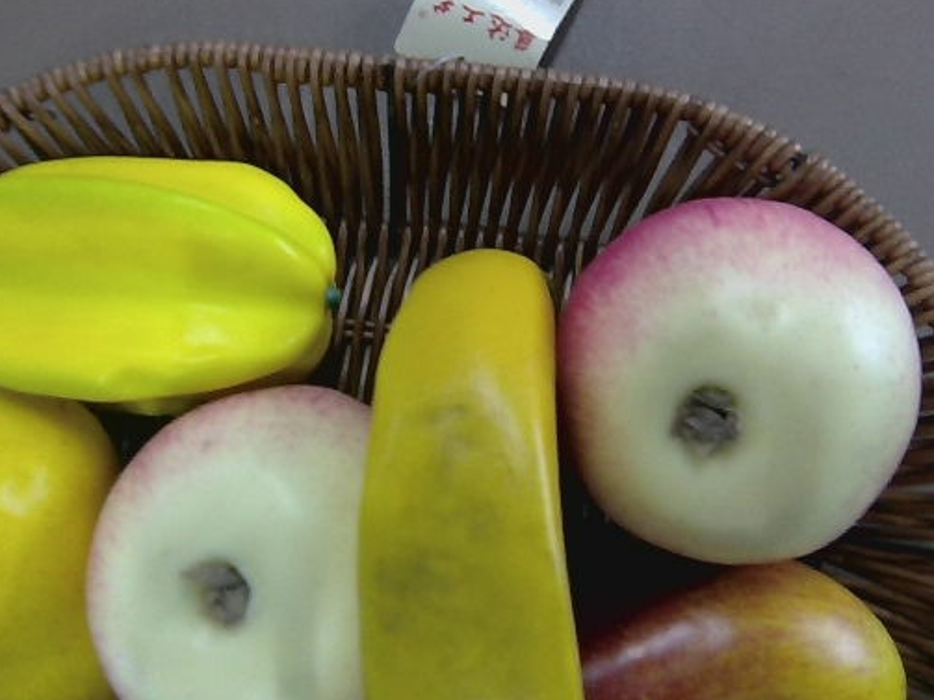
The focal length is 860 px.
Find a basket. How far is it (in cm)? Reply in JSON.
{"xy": [424, 162], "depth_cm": 23.7}
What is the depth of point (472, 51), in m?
0.258
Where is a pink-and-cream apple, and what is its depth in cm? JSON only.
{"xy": [743, 366], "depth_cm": 16.7}
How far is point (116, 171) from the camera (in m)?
0.205
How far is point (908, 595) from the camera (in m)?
0.215
